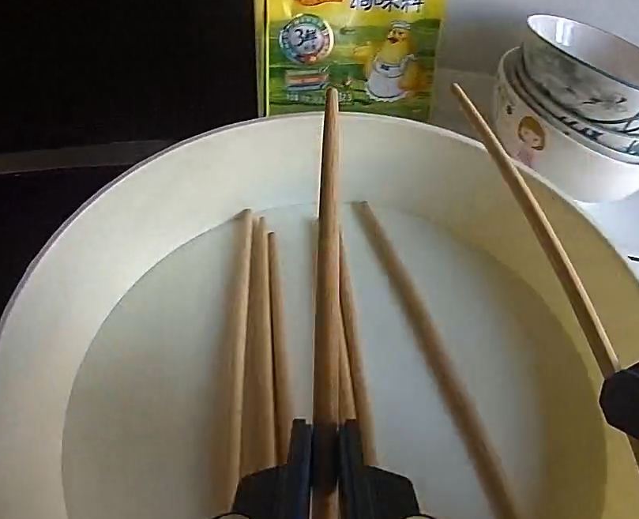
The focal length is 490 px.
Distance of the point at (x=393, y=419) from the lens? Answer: Around 206 millimeters.
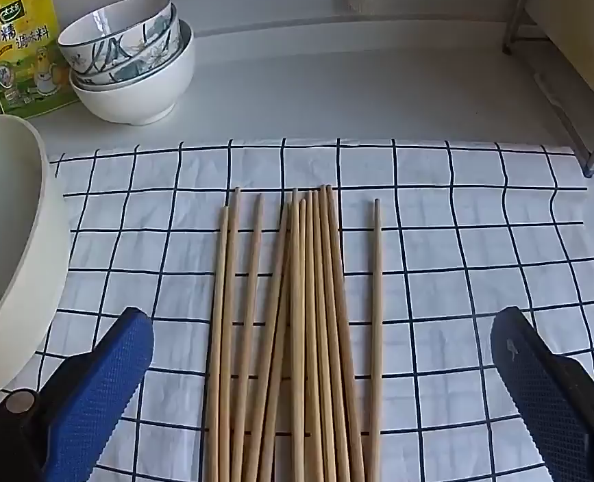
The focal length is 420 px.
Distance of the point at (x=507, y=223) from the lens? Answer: Around 323 millimeters.
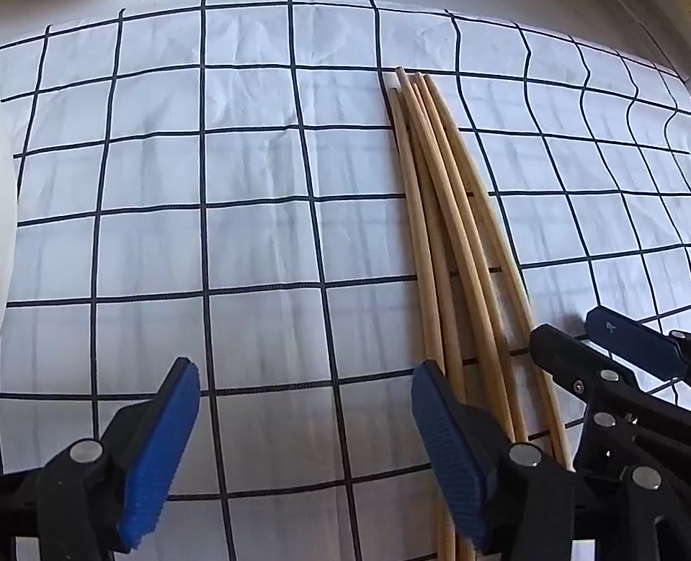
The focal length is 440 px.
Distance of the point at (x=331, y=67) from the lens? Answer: Around 214 millimeters.
